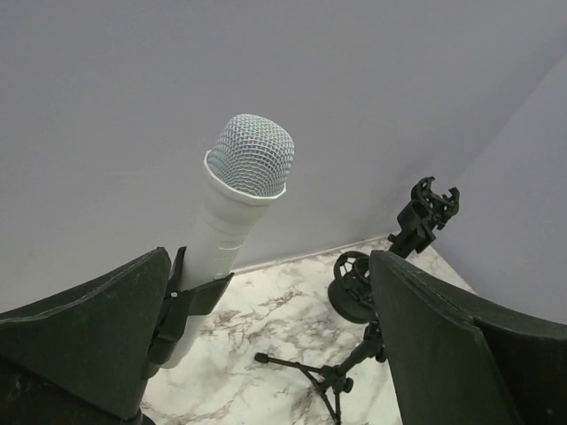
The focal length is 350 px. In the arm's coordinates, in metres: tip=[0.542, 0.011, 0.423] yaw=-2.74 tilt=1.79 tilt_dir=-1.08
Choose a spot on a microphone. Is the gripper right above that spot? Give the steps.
Microphone: at (237, 208)
Where the gripper would land: below the picture
Gap right in the picture ≈ -0.017 m
Gap up in the picture ≈ 0.046 m
Picture right, in the arm's axes = (cos(yaw), sin(yaw)) = (cos(-2.74), sin(-2.74)) = (-0.920, -0.391)
Picture up, in the arm's axes = (-sin(yaw), cos(yaw)) = (0.391, -0.920)
Move = gap right · picture right + gap up · picture up = -0.017 · (-0.920, -0.391) + 0.046 · (0.391, -0.920) = (0.034, -0.036) m
Target = tip + move = (0.542, 0.011) + (0.034, -0.036) = (0.576, -0.025) m
Length of the move = √(0.034² + (-0.036)²) = 0.050 m
Lined up (within 0.02 m)? 0.050 ≥ 0.02, so no
